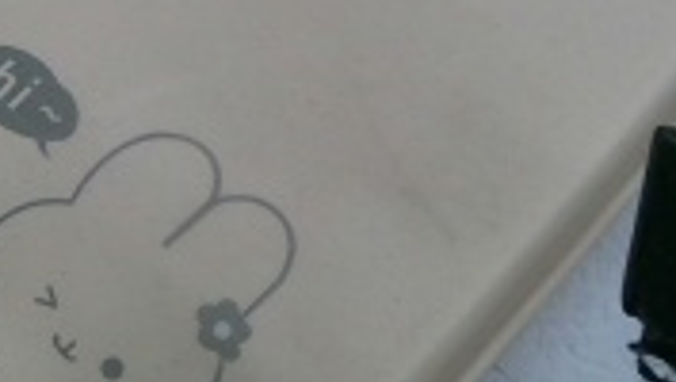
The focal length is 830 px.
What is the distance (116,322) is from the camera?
0.556 feet

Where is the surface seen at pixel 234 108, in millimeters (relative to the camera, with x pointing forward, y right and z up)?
(195, -25, 19)

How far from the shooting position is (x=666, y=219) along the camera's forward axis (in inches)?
3.95

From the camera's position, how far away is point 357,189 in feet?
0.632

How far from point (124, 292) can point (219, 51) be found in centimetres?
6.5

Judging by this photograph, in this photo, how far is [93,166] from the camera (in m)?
0.182

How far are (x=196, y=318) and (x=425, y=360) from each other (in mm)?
47

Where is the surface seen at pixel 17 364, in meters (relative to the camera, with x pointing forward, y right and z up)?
(0.162, -0.064, -0.035)

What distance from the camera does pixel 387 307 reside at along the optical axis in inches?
7.19

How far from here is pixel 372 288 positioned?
18.4 centimetres

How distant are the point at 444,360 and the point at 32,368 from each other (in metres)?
0.083

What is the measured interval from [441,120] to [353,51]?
0.027 meters

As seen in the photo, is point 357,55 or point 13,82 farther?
point 357,55

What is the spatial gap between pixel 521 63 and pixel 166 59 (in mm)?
88

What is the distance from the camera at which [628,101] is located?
8.50 inches

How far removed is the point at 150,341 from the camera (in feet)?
0.556

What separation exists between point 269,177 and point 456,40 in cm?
6.2

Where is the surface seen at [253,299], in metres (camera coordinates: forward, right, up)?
(0.177, -0.018, -0.023)

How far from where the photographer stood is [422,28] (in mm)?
215

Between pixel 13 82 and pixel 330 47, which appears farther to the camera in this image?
pixel 330 47
